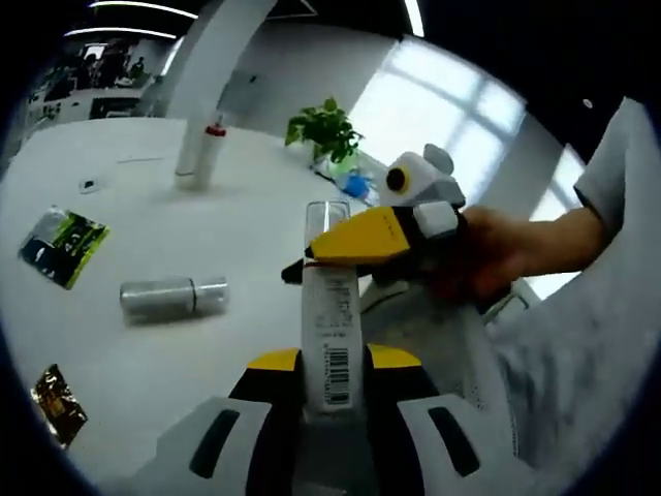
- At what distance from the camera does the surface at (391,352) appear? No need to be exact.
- 9 centimetres
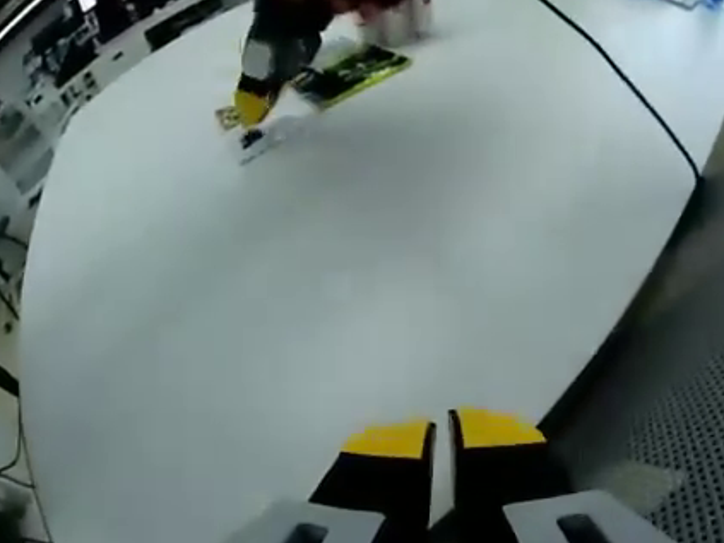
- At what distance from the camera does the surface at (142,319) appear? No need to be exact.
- 23 centimetres
